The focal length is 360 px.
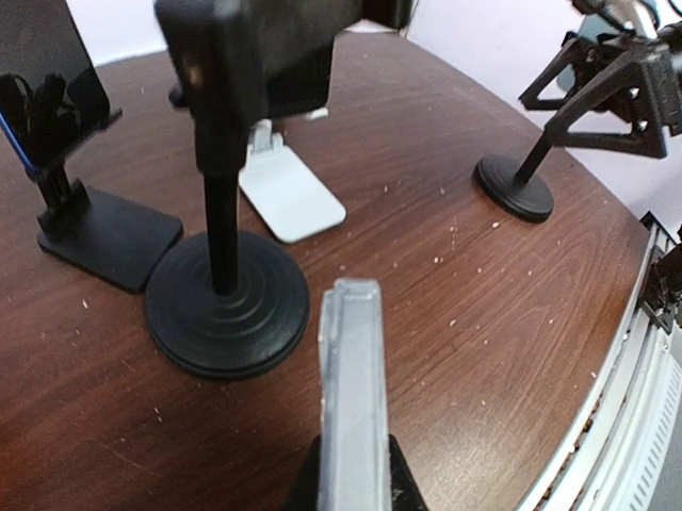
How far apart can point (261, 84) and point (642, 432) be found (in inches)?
15.92

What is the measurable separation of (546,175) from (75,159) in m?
0.60

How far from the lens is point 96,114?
16.8 cm

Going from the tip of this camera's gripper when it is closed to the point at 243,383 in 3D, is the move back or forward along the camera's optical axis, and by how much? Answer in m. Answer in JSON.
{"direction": "forward", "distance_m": 0.112}

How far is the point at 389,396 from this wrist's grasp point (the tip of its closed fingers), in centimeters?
13.7

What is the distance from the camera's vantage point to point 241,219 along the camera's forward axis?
280 mm

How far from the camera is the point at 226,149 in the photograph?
0.13 metres

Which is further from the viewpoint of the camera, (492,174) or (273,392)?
(492,174)

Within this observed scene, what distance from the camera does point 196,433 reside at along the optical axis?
18.0 centimetres

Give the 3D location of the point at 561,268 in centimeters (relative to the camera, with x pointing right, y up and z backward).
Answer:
(23.4, -0.3, -35.0)

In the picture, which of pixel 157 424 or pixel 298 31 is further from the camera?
pixel 157 424

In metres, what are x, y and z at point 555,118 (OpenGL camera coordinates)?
(0.127, 0.091, -0.183)

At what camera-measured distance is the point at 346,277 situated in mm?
272

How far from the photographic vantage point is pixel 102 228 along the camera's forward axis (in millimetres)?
232

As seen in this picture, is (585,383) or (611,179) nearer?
(585,383)

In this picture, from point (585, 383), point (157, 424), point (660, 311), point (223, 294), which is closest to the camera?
point (157, 424)

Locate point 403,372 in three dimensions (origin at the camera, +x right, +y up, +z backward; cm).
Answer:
(3.7, -7.2, -23.7)

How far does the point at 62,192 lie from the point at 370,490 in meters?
0.29

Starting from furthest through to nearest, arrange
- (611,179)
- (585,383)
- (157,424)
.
(611,179) → (585,383) → (157,424)

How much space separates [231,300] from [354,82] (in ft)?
1.34

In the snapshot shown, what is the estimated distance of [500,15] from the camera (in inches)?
23.12

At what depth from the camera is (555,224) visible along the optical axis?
0.40 m

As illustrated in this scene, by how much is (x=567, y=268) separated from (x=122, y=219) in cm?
44.0

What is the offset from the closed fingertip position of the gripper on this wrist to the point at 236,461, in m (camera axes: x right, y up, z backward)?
(-0.066, -0.058, -0.083)

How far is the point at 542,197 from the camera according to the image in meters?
0.40

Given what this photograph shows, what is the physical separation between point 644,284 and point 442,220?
1.050 feet

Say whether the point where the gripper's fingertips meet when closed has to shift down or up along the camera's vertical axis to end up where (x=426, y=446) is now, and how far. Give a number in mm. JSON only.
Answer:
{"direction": "down", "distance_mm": 63}
